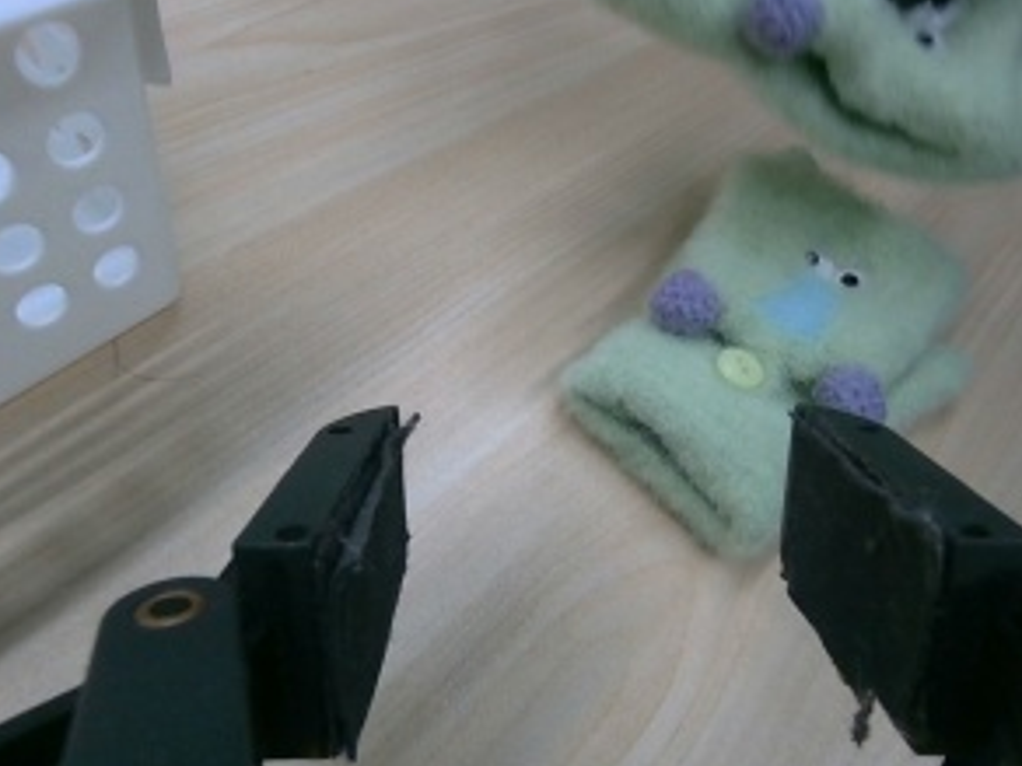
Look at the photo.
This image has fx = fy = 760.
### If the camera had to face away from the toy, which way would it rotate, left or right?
left

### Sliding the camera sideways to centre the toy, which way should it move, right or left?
right

